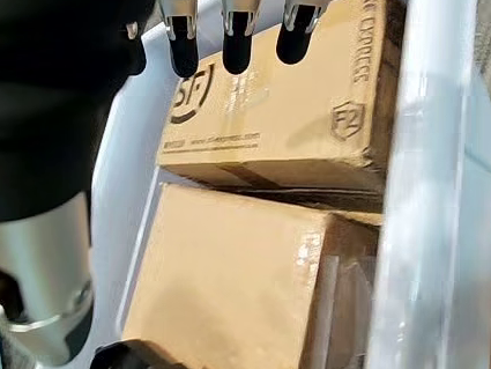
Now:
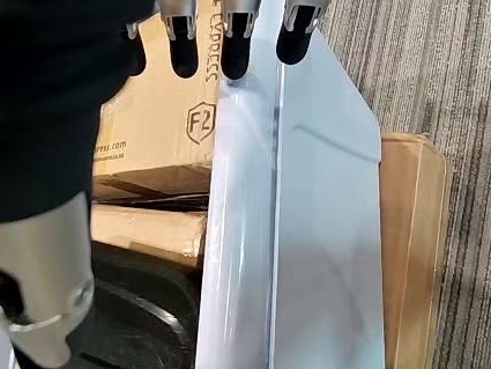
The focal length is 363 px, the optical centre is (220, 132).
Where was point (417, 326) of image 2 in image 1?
out of view
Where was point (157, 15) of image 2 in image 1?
hidden
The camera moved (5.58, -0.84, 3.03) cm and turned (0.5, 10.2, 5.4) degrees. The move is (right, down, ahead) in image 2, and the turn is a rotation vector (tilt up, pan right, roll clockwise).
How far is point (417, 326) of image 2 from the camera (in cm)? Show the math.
Match in image 1: out of view, so can't triangulate
Depth ≈ 41.8 cm
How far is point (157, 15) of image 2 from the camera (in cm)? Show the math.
Match in image 1: hidden, so can't triangulate
Depth ≈ 26.3 cm
